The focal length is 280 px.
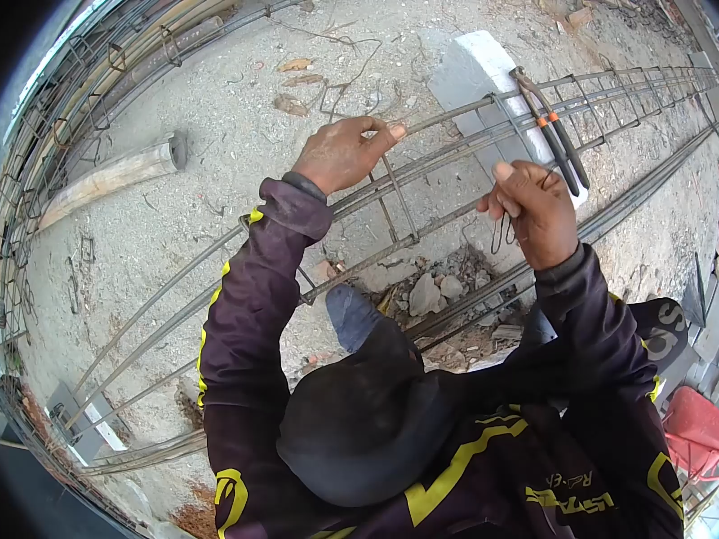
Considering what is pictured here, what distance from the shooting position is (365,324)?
55.5 cm

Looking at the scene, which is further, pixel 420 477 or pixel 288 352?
pixel 288 352

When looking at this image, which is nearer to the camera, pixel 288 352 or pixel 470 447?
pixel 470 447

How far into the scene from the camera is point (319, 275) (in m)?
0.553

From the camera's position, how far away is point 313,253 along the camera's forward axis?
552mm

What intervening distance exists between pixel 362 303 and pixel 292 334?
0.169 meters

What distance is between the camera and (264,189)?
24.1 centimetres

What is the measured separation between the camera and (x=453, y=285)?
0.625 meters

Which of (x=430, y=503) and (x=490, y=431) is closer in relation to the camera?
(x=430, y=503)

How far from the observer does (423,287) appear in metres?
0.628

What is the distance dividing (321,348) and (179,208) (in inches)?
17.35

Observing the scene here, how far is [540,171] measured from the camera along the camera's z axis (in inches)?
7.90

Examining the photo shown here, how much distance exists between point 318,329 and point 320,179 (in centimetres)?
39.7

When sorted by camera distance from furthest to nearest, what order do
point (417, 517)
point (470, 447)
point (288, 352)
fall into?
1. point (288, 352)
2. point (470, 447)
3. point (417, 517)

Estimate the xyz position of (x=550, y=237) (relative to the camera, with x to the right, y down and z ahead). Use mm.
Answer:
(158, -29, 190)

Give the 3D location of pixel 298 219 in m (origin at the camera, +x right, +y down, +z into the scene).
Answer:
(-0.053, -0.043, 0.235)

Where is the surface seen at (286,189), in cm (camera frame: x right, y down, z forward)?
(-6.4, -6.9, 22.7)

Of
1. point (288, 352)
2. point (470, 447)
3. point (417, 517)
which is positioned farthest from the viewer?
point (288, 352)

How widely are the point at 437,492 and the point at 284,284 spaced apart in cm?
22.8

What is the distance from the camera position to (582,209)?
55.2 centimetres

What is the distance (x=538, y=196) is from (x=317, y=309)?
0.469 metres

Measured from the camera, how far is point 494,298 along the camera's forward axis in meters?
0.635

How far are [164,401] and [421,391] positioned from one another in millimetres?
781
